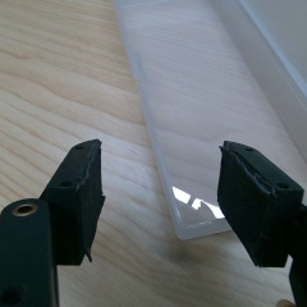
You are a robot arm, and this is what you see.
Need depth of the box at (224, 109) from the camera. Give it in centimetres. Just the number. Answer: 15.1
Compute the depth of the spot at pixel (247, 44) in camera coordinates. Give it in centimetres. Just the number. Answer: 17.8
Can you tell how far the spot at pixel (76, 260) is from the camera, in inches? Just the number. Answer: 2.9
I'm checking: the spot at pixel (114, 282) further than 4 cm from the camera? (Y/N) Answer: Y
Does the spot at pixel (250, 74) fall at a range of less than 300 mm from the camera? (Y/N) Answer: Y
